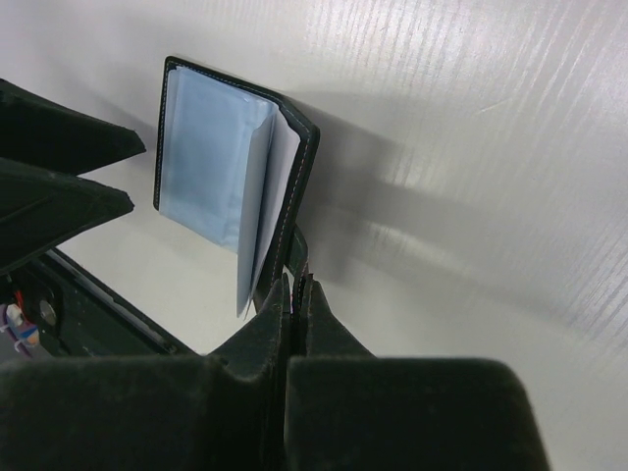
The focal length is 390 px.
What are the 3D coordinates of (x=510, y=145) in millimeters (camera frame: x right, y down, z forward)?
(80, -38, 158)

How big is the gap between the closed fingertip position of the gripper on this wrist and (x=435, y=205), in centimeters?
7.7

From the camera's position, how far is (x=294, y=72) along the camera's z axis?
19.7cm

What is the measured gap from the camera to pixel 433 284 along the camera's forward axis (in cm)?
19.1

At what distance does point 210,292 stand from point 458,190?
18.7 cm

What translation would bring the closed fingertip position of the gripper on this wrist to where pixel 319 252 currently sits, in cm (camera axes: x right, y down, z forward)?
(0.8, -1.1, 7.1)

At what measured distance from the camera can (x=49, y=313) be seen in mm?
420

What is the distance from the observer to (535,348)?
0.174 meters

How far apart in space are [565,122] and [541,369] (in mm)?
109

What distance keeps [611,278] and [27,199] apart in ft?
0.849

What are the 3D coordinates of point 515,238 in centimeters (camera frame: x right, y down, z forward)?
(8.6, 0.1, 16.6)

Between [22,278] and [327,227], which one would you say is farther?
[22,278]

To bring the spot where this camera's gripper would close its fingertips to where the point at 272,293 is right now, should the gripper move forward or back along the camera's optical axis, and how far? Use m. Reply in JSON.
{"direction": "back", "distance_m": 0.026}

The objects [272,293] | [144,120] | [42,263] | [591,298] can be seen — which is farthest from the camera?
[42,263]

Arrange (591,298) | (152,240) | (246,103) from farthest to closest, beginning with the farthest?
(152,240), (246,103), (591,298)

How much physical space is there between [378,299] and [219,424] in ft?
0.576

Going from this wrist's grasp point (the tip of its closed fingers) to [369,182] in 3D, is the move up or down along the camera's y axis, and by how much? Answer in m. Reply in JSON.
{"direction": "up", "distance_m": 0.047}

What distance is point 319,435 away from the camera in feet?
0.099

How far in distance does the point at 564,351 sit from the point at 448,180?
0.300ft

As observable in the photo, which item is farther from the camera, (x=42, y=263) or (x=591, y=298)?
(x=42, y=263)

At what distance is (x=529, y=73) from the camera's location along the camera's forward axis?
0.147 m

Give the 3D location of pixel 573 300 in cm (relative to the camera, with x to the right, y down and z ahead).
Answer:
(10.9, 2.7, 16.1)

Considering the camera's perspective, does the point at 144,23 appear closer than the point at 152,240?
Yes

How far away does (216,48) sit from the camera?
21.8cm

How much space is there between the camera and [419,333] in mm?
202

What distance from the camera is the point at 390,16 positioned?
0.167m

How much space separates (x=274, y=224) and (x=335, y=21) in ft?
0.329
